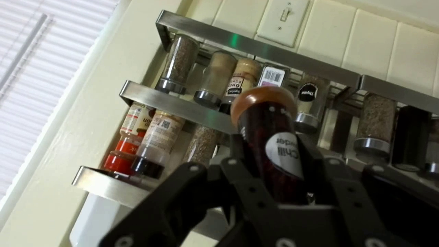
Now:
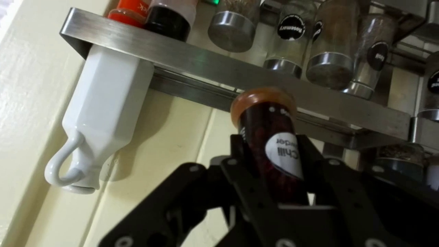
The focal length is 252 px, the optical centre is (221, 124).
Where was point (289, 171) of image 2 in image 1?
moved
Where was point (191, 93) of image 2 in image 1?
hidden
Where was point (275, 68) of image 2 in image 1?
hidden
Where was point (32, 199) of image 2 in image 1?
out of view
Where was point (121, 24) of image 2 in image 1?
[111, 179]
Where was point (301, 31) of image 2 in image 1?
hidden
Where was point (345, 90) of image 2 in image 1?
hidden
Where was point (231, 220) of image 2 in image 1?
on the gripper
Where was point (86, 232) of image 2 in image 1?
out of view
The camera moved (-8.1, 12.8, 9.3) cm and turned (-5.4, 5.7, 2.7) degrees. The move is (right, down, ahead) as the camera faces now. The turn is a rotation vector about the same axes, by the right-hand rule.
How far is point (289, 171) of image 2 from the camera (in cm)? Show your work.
In image 1: it moved, so can't triangulate
Estimated depth ~ 13.3 cm
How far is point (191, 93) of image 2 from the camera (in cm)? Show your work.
In image 1: hidden, so can't triangulate
Estimated depth ~ 28.7 cm
